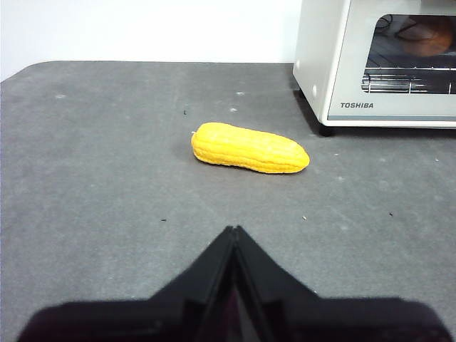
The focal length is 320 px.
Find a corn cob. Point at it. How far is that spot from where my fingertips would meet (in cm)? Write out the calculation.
Where the fingertips would meet: pixel (235, 249), depth ≈ 12.3 cm
Corn cob: pixel (249, 147), depth ≈ 35.2 cm
Forward = object depth − fingertip depth = 35.2 − 12.3 = 22.9 cm
Right of the fingertips ≈ 1.7 cm
Down from the fingertips ≈ -5.6 cm
Total distance = √(forward² + right² + down²) = √(22.9² + 1.7² + (-5.6)²) = 23.6 cm
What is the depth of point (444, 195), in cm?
34.1
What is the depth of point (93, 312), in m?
0.06
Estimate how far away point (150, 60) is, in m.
0.72
